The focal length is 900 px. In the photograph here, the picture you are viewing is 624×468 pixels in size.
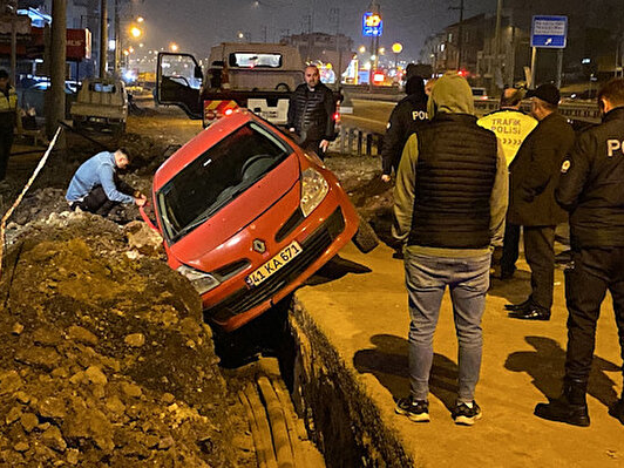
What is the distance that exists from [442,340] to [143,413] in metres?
2.28

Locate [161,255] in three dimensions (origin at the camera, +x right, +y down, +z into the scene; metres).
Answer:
(-1.38, 0.19, 8.28)

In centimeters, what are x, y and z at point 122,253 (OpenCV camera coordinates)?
(-177, 19, 843)

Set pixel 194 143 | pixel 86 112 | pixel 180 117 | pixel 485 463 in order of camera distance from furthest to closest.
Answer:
1. pixel 180 117
2. pixel 86 112
3. pixel 194 143
4. pixel 485 463

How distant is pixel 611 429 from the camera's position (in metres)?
4.82

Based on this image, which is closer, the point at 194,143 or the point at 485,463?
the point at 485,463

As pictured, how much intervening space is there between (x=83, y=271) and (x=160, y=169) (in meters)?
1.50

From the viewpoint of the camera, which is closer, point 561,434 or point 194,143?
point 561,434

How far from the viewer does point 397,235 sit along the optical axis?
4.75m

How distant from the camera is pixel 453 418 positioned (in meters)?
4.93

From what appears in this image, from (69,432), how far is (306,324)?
2.96m

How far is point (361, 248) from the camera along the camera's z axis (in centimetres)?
906

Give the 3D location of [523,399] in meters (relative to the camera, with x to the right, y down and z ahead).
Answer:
(1.24, 0.97, 5.29)

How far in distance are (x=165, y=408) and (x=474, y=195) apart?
2354mm

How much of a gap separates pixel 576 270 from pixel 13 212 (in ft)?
31.8

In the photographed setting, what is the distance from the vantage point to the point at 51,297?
6.69 meters

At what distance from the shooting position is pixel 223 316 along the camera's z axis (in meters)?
7.68

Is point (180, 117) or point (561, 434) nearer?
point (561, 434)

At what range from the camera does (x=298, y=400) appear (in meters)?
7.39

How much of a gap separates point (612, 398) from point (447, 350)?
4.13 feet

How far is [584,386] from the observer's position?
482cm

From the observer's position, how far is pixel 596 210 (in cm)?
473

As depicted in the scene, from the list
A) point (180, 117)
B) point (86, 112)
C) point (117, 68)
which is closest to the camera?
point (86, 112)
